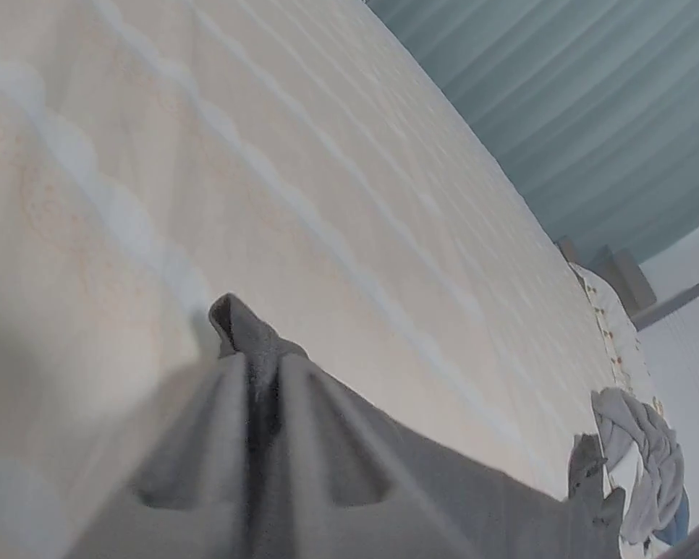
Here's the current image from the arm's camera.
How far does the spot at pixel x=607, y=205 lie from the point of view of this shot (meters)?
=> 1.499 m
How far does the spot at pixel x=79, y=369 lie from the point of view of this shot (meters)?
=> 0.078 m
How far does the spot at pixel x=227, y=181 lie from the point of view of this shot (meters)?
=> 0.145 m
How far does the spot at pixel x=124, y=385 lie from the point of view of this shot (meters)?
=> 0.086 m
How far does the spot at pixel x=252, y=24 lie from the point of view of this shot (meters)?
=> 0.234 m
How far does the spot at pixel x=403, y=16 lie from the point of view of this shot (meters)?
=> 1.101 m
